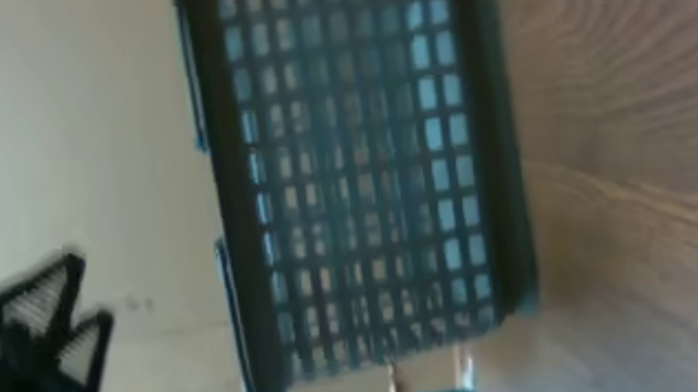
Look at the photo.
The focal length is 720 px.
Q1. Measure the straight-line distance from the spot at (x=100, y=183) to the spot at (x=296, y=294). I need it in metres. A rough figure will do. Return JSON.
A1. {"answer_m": 0.46}

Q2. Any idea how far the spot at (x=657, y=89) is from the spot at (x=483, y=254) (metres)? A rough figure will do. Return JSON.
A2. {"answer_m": 0.30}

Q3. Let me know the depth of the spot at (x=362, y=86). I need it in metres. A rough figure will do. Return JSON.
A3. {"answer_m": 0.65}

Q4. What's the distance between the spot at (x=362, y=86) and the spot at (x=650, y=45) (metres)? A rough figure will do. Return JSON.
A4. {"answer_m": 0.30}

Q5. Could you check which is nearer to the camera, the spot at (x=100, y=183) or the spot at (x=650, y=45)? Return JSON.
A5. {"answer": "spot at (x=650, y=45)"}

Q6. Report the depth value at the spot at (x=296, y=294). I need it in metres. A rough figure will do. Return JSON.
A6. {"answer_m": 0.64}

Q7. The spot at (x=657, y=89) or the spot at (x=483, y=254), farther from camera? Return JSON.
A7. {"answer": "spot at (x=483, y=254)"}

